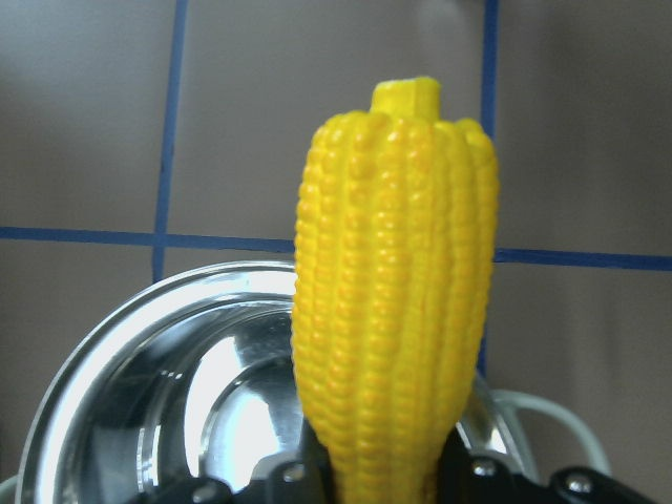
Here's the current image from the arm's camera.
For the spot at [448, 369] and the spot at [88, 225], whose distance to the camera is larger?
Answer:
the spot at [88, 225]
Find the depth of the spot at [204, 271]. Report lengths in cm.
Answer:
23 cm
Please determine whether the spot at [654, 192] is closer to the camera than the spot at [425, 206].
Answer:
no
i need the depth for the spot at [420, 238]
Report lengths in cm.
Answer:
11 cm
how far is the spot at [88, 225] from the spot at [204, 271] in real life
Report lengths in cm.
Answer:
21 cm
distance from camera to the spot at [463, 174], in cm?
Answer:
11 cm
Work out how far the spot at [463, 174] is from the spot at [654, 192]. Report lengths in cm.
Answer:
29 cm
